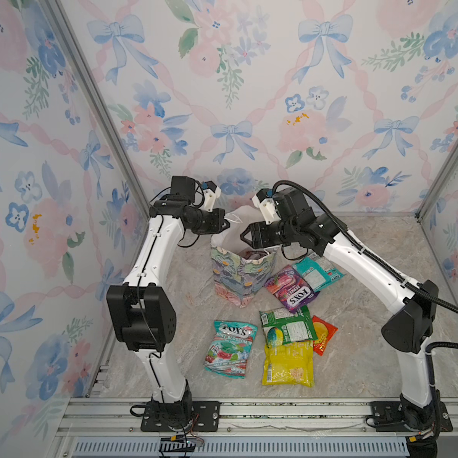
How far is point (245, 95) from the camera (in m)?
0.90
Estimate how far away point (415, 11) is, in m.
0.73
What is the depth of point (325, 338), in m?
0.88
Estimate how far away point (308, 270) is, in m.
1.02
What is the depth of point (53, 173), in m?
0.71
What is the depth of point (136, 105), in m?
0.91
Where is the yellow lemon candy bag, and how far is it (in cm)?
(291, 363), 82.3 cm
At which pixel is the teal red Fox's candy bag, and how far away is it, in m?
(226, 355), 0.828 m
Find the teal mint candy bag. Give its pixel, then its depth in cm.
(318, 274), 100.8 cm
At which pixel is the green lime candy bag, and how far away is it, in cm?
(282, 326), 88.1 cm
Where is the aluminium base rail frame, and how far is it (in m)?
(249, 428), 0.741 m
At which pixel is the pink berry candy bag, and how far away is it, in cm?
(286, 286), 97.9 cm
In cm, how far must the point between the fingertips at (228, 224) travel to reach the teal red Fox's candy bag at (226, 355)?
38.9
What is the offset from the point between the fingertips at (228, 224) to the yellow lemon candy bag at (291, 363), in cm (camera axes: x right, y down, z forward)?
18.9, 40.7, -5.7
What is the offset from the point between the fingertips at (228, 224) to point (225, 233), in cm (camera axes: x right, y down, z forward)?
-0.8, 3.0, -1.4
